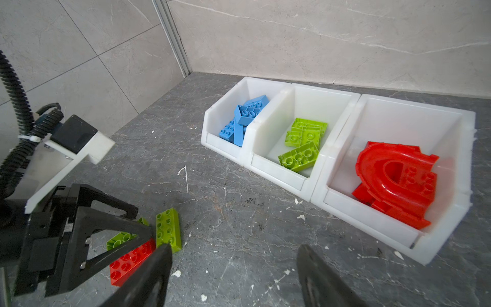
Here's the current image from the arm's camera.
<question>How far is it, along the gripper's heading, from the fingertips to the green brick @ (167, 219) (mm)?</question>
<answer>147</answer>
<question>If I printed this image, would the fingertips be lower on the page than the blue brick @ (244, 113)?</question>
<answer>yes</answer>
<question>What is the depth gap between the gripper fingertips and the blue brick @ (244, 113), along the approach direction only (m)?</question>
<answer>0.281</answer>
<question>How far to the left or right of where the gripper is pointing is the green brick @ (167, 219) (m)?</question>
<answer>0.107 left</answer>
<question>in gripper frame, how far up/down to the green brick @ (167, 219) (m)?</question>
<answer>0.131 down</answer>
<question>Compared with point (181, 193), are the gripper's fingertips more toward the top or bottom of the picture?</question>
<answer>bottom</answer>
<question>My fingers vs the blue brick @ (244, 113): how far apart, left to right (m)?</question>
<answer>0.023 right</answer>
